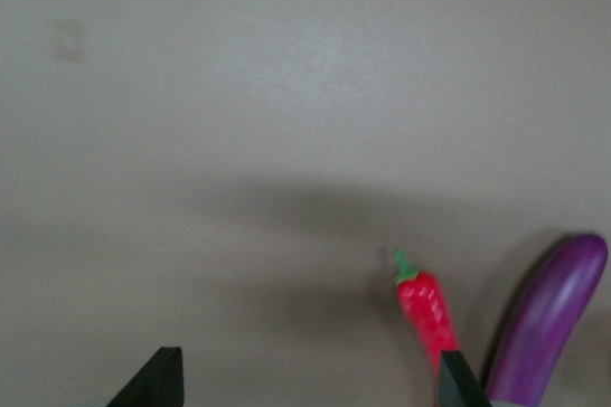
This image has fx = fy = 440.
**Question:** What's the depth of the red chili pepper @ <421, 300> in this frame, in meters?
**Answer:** I'd say 0.312 meters.

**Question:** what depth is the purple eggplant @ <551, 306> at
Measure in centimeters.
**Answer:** About 29.5 centimeters from the camera.

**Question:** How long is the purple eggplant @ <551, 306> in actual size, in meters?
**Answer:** Around 0.134 meters, longest side.

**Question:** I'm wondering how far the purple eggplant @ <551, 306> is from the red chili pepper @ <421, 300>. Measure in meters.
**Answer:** 0.088 meters

